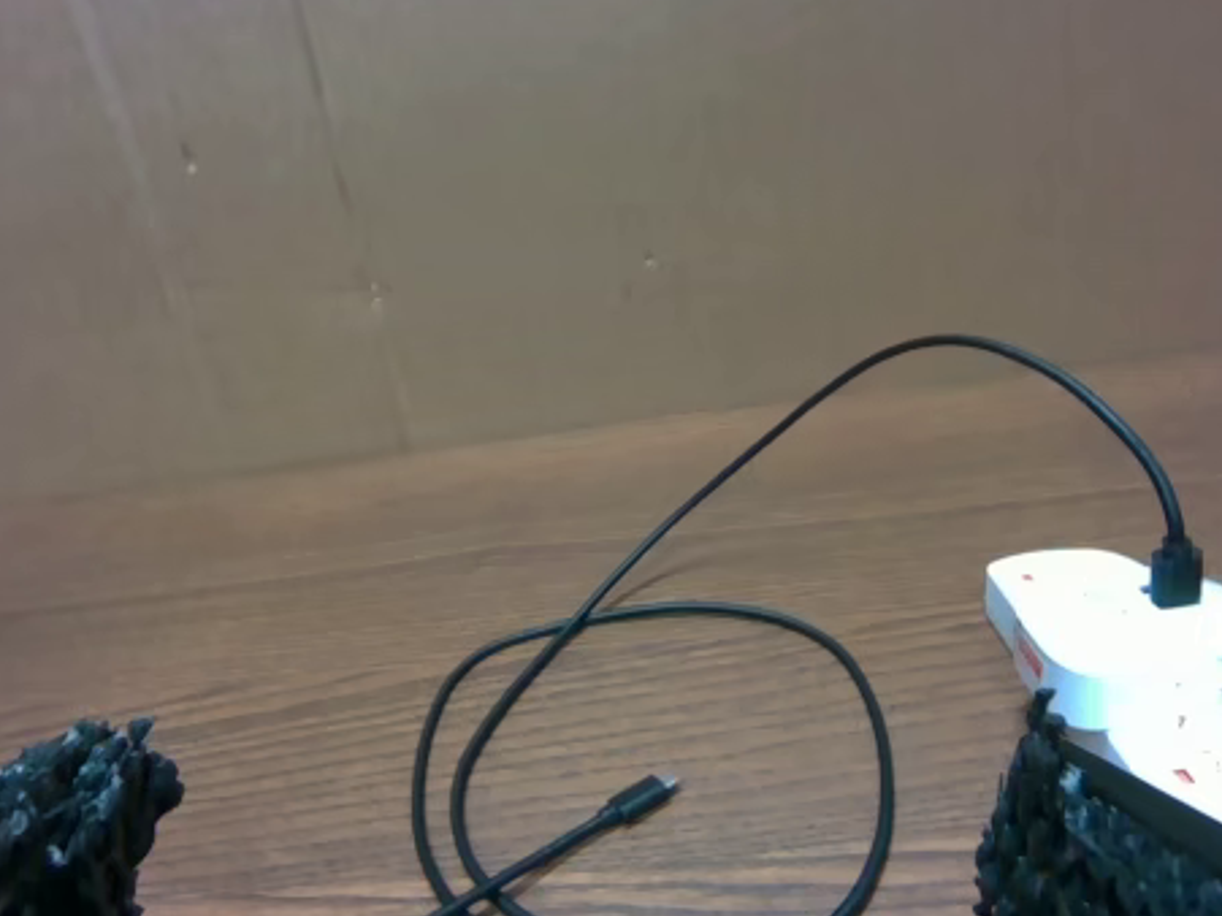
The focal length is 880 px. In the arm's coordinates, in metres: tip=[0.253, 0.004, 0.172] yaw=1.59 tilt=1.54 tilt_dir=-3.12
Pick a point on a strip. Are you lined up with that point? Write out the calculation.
Strip: at (1155, 678)
Going straight down, the gripper lands: below the picture
Gap right in the picture: about 0.161 m
Gap up in the picture: about 0.146 m
Picture right, in the arm's axes = (cos(yaw), sin(yaw)) = (cos(1.59), sin(1.59)) = (-0.019, 1.000)
Picture up, in the arm's axes = (-sin(yaw), cos(yaw)) = (-1.000, -0.019)
Move = gap right * picture right + gap up * picture up = 0.161 * (-0.019, 1.000) + 0.146 * (-1.000, -0.019) = (-0.149, 0.158) m
New position = tip + move = (0.253, 0.004) + (-0.149, 0.158) = (0.104, 0.162) m
Distance to move = sqrt((-0.149)^2 + 0.158^2) = 0.217 m
Lined up (within 0.02 m)? 0.217 >= 0.02, so no
